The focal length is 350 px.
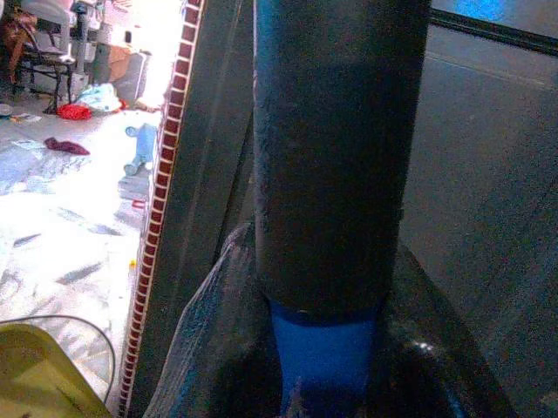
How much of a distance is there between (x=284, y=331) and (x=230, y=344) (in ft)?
0.036

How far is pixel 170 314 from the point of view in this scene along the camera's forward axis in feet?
1.676

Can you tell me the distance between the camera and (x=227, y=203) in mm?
437

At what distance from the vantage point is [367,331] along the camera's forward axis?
2.47 inches

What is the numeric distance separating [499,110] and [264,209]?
1.135 feet

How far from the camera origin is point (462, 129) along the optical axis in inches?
13.43

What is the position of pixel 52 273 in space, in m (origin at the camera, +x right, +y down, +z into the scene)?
(-0.688, 0.210, 1.077)

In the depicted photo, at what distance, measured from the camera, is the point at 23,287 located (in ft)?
3.282

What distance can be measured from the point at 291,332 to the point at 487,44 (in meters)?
0.355

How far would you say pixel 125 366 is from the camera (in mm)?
569

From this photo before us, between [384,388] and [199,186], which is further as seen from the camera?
[199,186]

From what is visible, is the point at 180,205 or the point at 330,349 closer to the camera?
the point at 330,349

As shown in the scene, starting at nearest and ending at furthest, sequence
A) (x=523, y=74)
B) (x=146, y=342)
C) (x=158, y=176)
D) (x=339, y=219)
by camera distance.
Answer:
(x=339, y=219) < (x=523, y=74) < (x=158, y=176) < (x=146, y=342)

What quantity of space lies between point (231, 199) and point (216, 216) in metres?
0.034

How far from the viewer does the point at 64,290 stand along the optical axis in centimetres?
102.9

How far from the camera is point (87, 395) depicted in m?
0.521

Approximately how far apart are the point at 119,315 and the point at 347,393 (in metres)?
1.081

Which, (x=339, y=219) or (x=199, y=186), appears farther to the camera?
(x=199, y=186)

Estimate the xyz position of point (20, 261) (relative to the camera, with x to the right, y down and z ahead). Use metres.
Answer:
(-0.793, 0.174, 1.087)

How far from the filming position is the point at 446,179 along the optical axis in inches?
14.05

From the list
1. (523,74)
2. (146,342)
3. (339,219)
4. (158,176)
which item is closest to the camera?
(339,219)

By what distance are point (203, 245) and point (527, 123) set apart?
37.5 centimetres

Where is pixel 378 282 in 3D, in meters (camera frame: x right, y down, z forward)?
(0.017, 0.013, 0.061)
